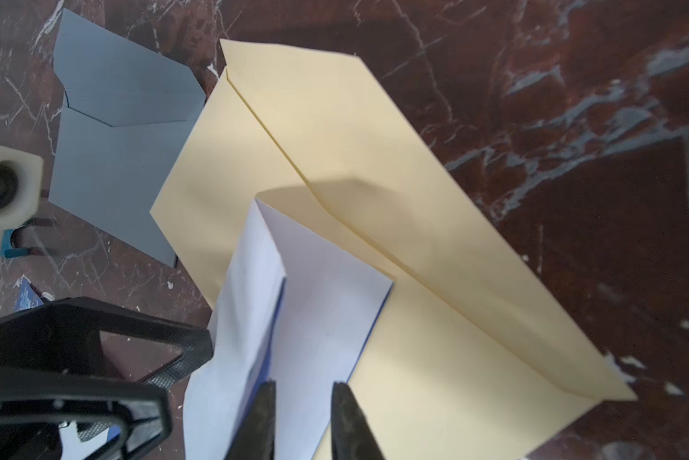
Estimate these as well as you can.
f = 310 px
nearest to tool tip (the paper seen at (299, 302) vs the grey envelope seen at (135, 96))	The paper.
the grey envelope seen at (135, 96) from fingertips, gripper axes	Left: 13.2 cm, then up: 6.1 cm, then forward: 19.2 cm.
